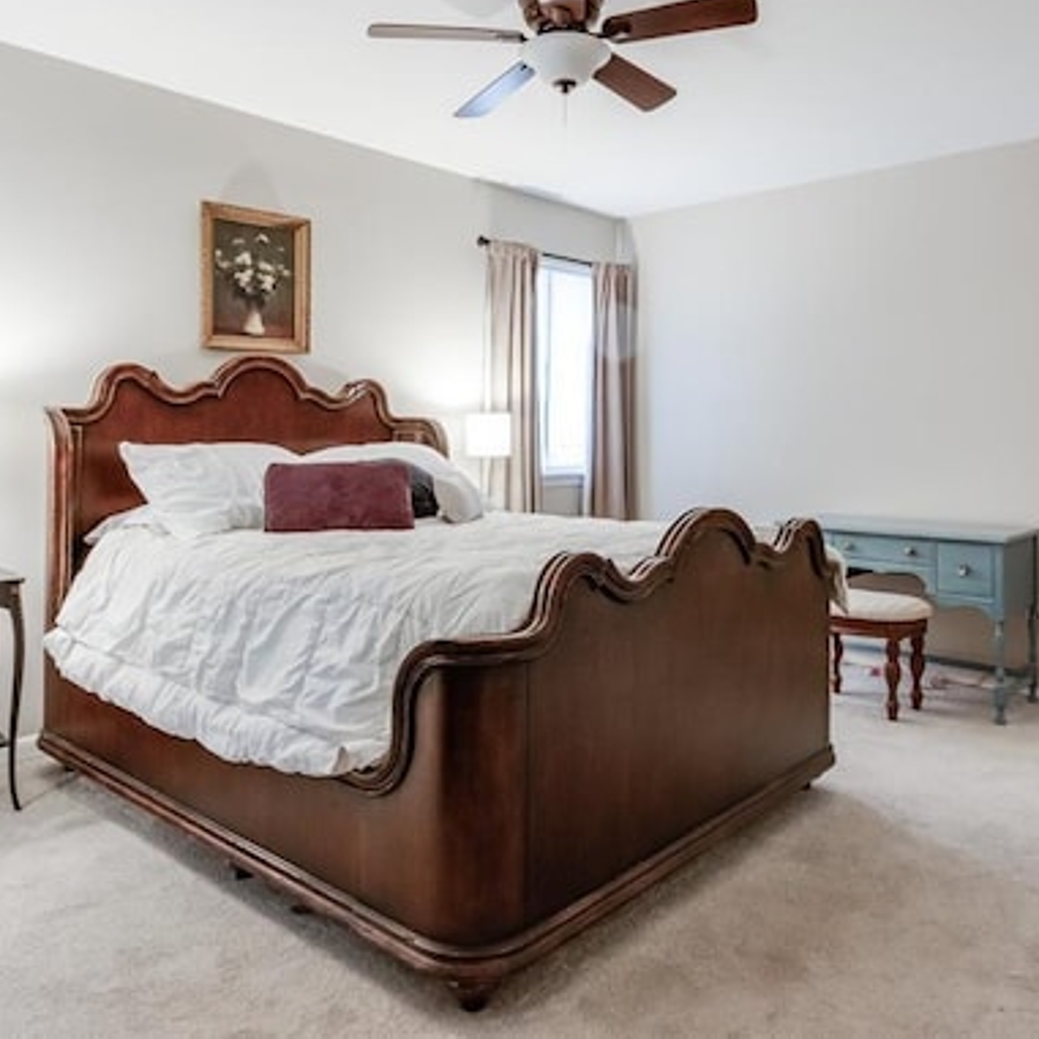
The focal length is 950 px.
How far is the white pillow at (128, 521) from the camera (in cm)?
343.8
